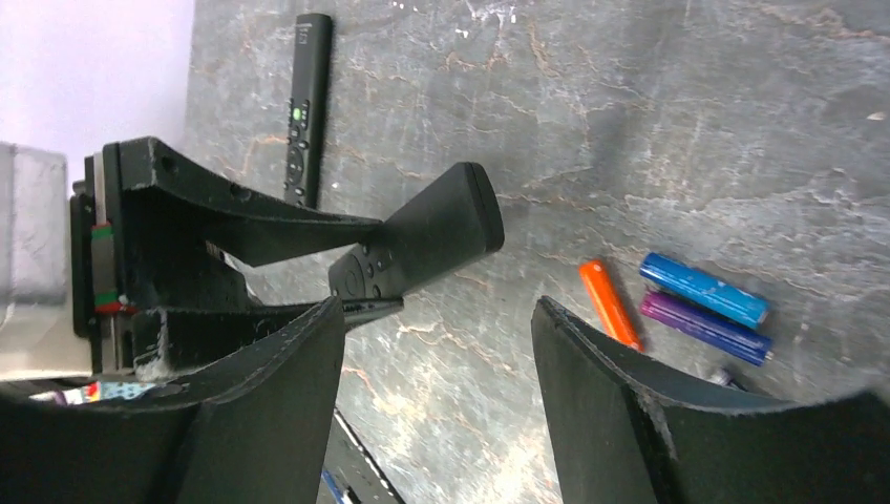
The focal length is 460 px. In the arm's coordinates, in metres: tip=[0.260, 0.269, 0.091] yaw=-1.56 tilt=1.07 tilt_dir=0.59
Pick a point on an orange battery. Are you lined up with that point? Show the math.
Orange battery: pixel (600, 289)
Going straight down, the gripper lands at: (566, 282)
Gap right in the picture ≈ 0.021 m
Gap up in the picture ≈ 0.000 m
Picture right, in the arm's axes = (cos(yaw), sin(yaw)) = (cos(-1.56), sin(-1.56)) = (0.011, -1.000)
Picture up, in the arm's axes = (-sin(yaw), cos(yaw)) = (1.000, 0.011)
Move = gap right × picture right + gap up × picture up = 0.021 × (0.011, -1.000) + 0.000 × (1.000, 0.011) = (0.000, -0.021) m
New position = tip + move = (0.260, 0.269) + (0.000, -0.021) = (0.260, 0.248) m
Length of the move = √(0.000² + (-0.021)²) = 0.021 m
Lined up (within 0.02 m)? 0.021 ≥ 0.02, so no
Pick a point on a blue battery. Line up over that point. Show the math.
Blue battery: pixel (684, 280)
Going straight down, the gripper lands at: (566, 282)
Gap right in the picture ≈ 0.054 m
Gap up in the picture ≈ 0.006 m
Picture right, in the arm's axes = (cos(yaw), sin(yaw)) = (cos(-1.56), sin(-1.56)) = (0.011, -1.000)
Picture up, in the arm's axes = (-sin(yaw), cos(yaw)) = (1.000, 0.011)
Move = gap right × picture right + gap up × picture up = 0.054 × (0.011, -1.000) + 0.006 × (1.000, 0.011) = (0.007, -0.054) m
New position = tip + move = (0.260, 0.269) + (0.007, -0.054) = (0.267, 0.215) m
Length of the move = √(0.007² + (-0.054)²) = 0.054 m
Lined up before moving (within 0.02 m)? 0.054 ≥ 0.02, so no
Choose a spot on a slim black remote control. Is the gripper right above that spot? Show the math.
Slim black remote control: pixel (313, 23)
Going straight down, the gripper lands at: (566, 282)
Gap right in the picture ≈ -0.196 m
Gap up in the picture ≈ 0.172 m
Picture right, in the arm's axes = (cos(yaw), sin(yaw)) = (cos(-1.56), sin(-1.56)) = (0.011, -1.000)
Picture up, in the arm's axes = (-sin(yaw), cos(yaw)) = (1.000, 0.011)
Move = gap right × picture right + gap up × picture up = -0.196 × (0.011, -1.000) + 0.172 × (1.000, 0.011) = (0.170, 0.198) m
New position = tip + move = (0.260, 0.269) + (0.170, 0.198) = (0.430, 0.467) m
Length of the move = √(0.170² + 0.198²) = 0.261 m
Lined up (within 0.02 m)? 0.261 ≥ 0.02, so no
